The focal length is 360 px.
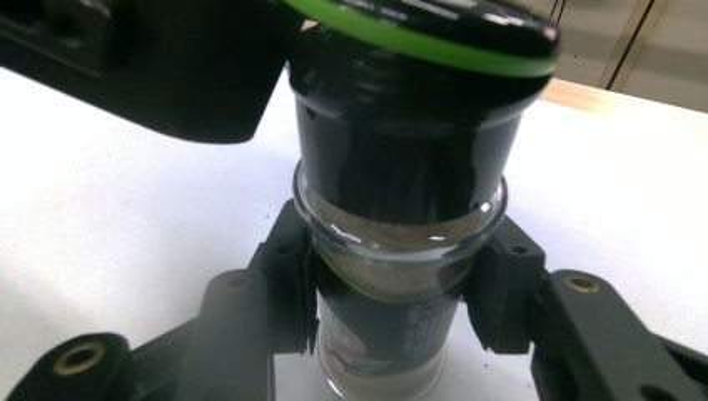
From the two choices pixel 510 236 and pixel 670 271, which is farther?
pixel 670 271

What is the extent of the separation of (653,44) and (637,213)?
1203 mm

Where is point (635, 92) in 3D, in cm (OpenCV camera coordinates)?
(86.9, -33.1, 111.0)

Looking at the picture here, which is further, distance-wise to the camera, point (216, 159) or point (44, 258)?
point (216, 159)

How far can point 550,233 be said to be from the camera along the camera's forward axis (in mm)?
164

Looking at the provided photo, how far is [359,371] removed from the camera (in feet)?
0.27

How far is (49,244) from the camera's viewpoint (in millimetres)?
161

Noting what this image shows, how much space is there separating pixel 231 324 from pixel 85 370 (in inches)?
0.80

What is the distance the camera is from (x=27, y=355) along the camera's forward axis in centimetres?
12.4

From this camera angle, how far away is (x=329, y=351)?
0.09m

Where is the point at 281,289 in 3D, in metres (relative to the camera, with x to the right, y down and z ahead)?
(-0.014, 0.018, 0.072)

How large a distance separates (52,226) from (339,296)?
17.1 centimetres

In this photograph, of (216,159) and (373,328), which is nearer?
(373,328)

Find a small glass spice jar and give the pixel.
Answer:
[393,276]

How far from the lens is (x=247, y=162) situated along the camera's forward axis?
206 millimetres

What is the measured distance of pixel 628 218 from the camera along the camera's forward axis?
0.560 feet

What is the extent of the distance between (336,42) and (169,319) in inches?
5.09

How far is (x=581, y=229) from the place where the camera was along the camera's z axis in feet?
0.54
